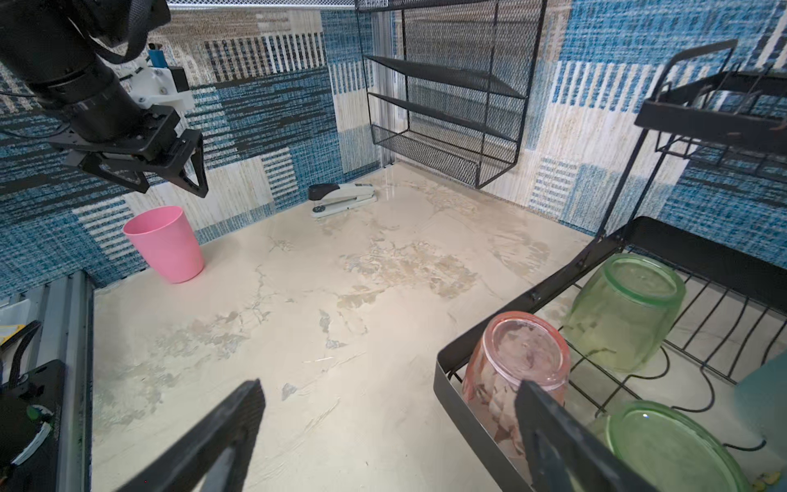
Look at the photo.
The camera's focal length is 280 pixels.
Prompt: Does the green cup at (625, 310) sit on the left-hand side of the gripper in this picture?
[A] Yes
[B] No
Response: B

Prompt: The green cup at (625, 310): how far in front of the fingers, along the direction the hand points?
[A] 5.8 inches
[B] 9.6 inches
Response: A

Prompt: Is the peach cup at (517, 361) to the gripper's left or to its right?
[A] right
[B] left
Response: A

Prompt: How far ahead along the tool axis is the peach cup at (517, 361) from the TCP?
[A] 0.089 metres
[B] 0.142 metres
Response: A

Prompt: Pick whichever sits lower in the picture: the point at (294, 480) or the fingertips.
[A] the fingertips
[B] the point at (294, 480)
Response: B

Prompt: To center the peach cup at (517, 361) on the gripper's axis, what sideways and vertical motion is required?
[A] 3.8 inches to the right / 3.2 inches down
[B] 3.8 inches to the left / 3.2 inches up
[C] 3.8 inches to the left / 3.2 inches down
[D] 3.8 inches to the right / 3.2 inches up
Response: A

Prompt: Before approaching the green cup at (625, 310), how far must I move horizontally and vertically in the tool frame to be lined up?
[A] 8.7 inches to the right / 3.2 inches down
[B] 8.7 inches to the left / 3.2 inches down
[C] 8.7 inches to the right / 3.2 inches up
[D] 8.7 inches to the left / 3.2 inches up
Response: A

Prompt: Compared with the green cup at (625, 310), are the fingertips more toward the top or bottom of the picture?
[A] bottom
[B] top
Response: A

